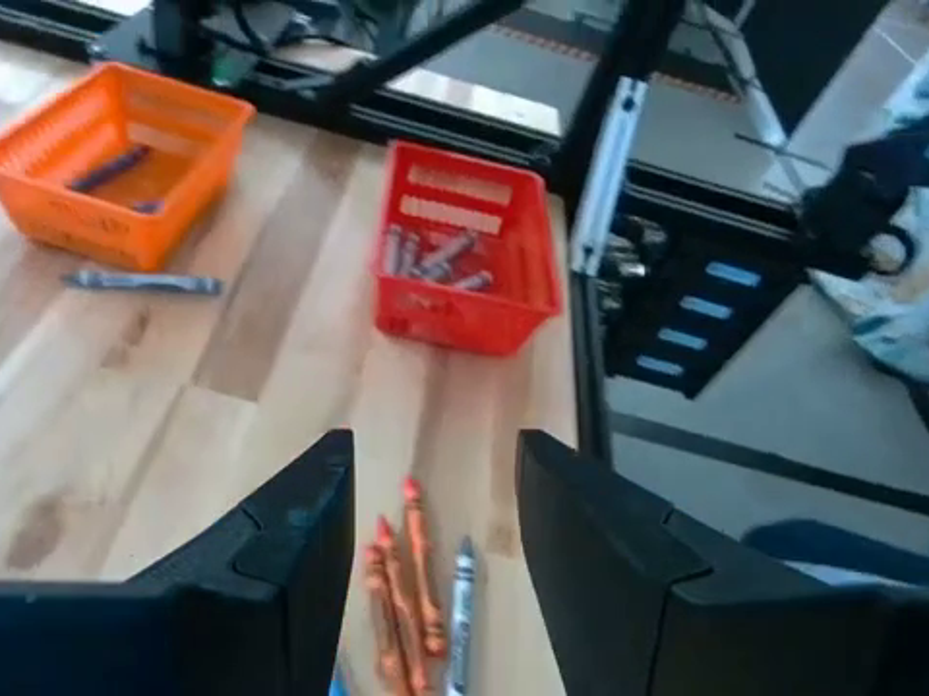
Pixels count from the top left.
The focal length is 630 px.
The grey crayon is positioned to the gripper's left.
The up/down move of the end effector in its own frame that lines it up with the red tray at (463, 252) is 3.3 cm down.
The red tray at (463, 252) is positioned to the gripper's right.
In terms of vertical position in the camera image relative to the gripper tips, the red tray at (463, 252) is further up.
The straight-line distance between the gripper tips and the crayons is 19.6 cm.
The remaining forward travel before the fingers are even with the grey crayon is 27.0 cm.
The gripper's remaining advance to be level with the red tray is 36.5 cm.
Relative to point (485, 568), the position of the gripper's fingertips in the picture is higher.
